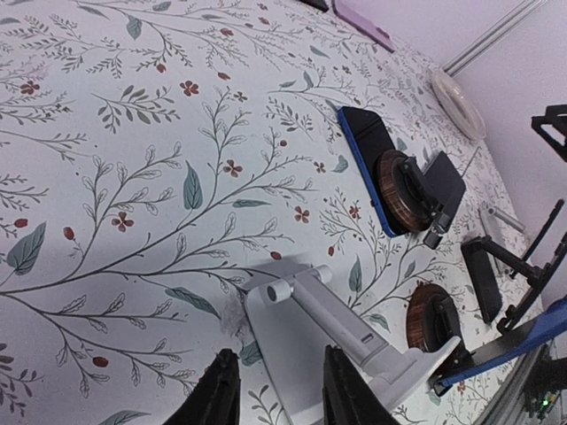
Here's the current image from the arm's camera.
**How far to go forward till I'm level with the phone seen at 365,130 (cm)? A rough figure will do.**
25

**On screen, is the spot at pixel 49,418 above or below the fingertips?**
below

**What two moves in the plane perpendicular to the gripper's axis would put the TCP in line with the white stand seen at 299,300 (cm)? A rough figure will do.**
right by 1 and down by 3

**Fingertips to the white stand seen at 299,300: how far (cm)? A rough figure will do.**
7

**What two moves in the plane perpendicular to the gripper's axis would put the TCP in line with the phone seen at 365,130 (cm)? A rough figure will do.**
right by 9 and up by 3

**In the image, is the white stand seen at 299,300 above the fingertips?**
yes

